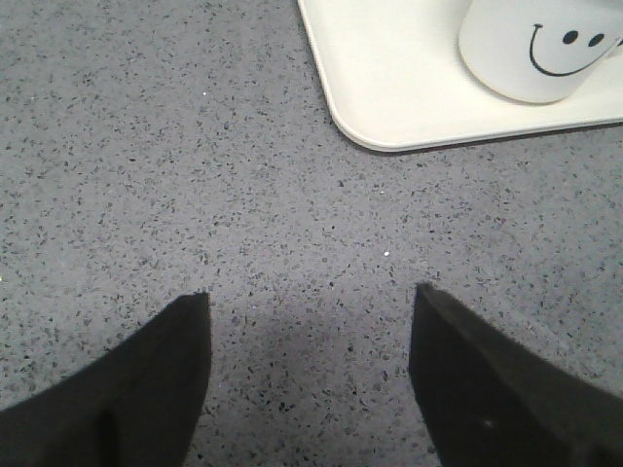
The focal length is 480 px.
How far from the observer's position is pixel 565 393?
6.9cm

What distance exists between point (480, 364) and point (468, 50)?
0.275m

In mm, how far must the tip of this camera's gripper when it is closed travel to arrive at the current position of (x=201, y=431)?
118

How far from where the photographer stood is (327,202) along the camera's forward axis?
0.868ft

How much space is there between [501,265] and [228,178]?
155 millimetres

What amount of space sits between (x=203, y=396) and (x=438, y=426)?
52 mm

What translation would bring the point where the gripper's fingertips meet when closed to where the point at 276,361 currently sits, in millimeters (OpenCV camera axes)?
(-16, 35, 107)

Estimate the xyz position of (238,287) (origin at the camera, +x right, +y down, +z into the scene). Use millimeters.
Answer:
(-37, 36, 237)

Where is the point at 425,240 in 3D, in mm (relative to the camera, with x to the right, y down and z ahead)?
(62, 15, 261)

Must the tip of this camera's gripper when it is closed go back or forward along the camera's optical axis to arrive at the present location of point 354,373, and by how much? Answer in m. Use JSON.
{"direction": "forward", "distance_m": 0.109}

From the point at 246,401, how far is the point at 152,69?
0.198 meters

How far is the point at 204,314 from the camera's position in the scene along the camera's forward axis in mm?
110

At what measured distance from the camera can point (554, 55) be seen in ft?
0.902

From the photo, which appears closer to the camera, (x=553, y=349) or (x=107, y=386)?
(x=107, y=386)

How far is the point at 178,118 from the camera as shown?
277 mm

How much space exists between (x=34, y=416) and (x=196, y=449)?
0.159 meters

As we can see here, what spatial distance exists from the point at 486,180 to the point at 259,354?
0.539ft

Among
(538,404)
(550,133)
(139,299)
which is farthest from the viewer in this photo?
(550,133)

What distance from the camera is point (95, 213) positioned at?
0.245 m

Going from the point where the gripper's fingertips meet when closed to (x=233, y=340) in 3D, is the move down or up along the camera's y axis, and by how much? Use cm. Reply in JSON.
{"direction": "down", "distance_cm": 2.6}

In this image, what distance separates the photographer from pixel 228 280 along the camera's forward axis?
23.8 centimetres

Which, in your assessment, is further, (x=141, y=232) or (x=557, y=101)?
(x=557, y=101)

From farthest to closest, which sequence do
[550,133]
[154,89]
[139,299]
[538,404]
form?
[550,133]
[154,89]
[139,299]
[538,404]

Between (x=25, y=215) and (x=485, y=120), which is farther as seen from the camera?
(x=485, y=120)

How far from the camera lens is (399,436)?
21.5 cm

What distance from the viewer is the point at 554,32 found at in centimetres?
26.2

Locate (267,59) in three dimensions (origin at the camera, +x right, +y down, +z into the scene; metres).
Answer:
(-0.029, -0.098, 0.306)
